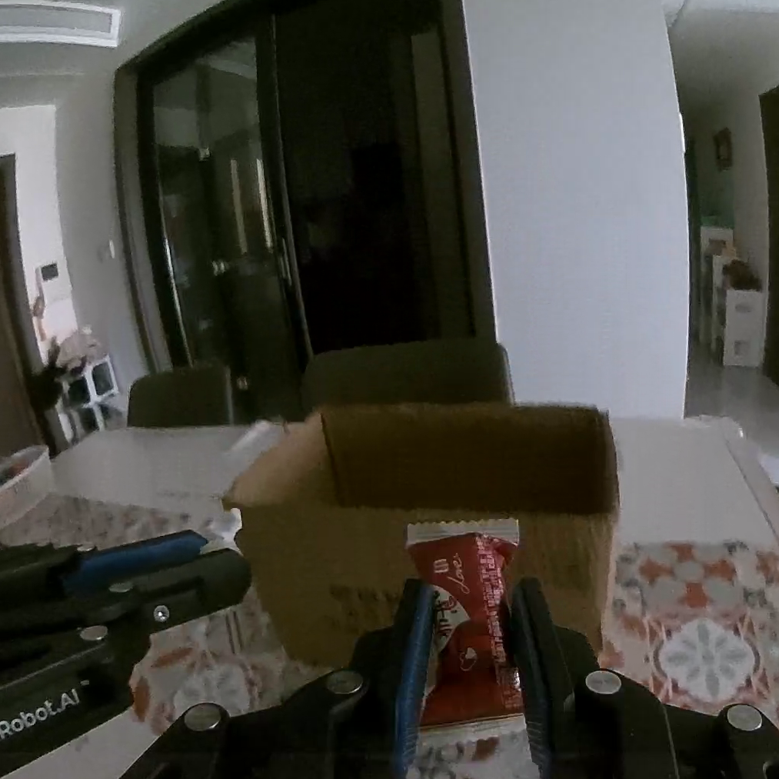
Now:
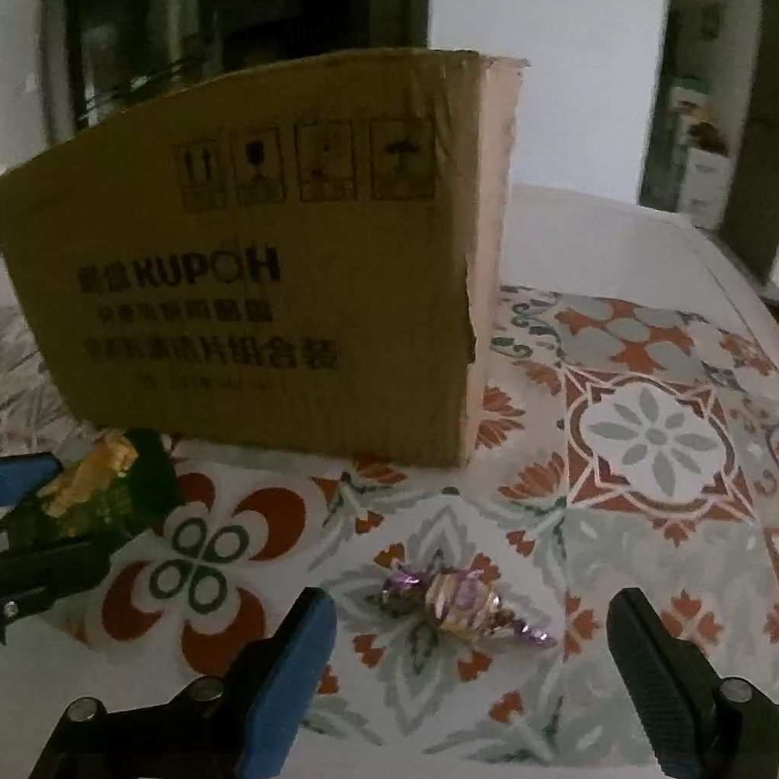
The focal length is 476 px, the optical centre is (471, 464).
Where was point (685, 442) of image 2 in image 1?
[727, 657]
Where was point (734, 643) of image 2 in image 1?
out of view
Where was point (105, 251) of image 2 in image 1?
[360, 582]
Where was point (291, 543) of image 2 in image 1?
[492, 750]
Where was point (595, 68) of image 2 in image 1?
[635, 252]
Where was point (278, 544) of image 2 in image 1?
[484, 751]
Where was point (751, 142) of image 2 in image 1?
[778, 273]
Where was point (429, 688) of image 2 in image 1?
out of view
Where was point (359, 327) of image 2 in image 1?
hidden
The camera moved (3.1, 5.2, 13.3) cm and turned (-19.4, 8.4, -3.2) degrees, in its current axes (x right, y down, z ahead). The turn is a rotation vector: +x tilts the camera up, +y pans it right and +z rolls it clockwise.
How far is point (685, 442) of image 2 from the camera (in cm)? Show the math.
Match in image 1: (727, 657)
Lens distortion: too large to triangulate
Depth by eye ≈ 21.2 cm
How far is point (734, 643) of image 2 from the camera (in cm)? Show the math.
Match in image 1: out of view, so can't triangulate
Depth by eye ≈ 14.3 cm
